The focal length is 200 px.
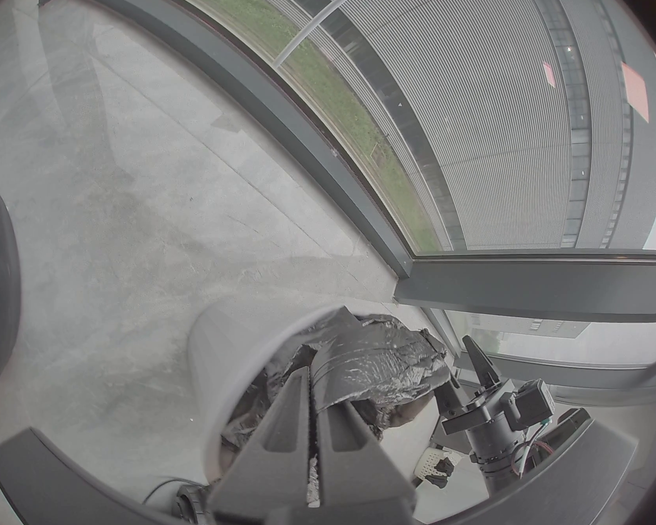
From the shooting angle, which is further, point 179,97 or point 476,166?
point 476,166

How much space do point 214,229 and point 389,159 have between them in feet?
1.327

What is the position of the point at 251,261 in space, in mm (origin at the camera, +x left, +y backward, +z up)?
(139, -353, 3)

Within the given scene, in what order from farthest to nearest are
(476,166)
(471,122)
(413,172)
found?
(413,172)
(476,166)
(471,122)

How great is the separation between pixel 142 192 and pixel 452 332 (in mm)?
1595

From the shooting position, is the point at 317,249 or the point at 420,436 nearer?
the point at 317,249

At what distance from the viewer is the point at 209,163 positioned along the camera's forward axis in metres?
0.296

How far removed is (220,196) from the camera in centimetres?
31.2

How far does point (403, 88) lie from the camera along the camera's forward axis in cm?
29.0

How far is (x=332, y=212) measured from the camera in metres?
0.501

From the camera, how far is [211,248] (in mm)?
303

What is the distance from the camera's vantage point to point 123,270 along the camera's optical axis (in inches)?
8.11

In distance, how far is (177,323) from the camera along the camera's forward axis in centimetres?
25.9

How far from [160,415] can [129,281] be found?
231mm

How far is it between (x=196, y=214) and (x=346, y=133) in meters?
0.359

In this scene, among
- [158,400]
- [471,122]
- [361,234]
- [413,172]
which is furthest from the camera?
[361,234]

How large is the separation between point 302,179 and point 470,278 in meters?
0.558

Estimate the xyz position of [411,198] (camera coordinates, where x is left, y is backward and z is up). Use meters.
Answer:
(-0.226, -0.518, 0.170)

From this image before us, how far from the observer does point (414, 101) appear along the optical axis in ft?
1.001

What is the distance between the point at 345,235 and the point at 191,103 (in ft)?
1.483

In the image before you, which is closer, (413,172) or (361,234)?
(413,172)

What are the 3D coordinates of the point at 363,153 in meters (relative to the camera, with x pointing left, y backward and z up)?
(-0.089, -0.451, 0.259)

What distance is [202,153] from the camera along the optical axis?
284 mm
